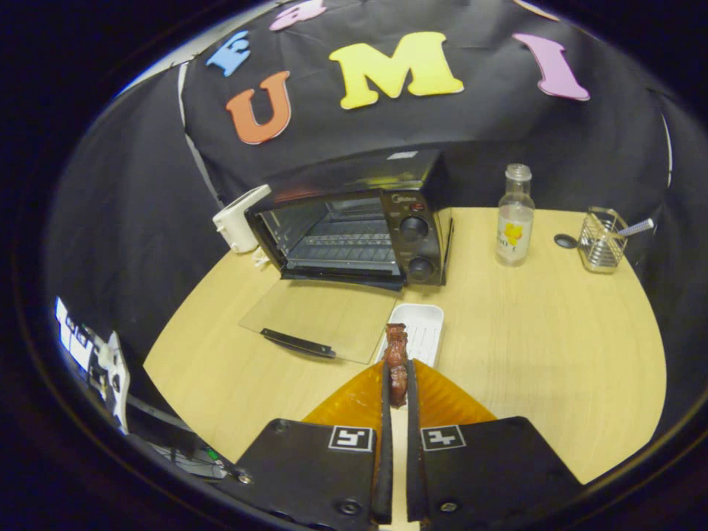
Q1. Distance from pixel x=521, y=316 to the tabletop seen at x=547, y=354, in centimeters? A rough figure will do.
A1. around 8cm

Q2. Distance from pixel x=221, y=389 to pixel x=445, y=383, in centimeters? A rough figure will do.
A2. around 42cm

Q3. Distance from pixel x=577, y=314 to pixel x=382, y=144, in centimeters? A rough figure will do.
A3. around 66cm

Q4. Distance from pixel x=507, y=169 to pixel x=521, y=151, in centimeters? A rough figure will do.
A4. around 32cm

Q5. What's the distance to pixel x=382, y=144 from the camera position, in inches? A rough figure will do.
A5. around 24in

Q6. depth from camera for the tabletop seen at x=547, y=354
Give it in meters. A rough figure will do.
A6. around 0.21m

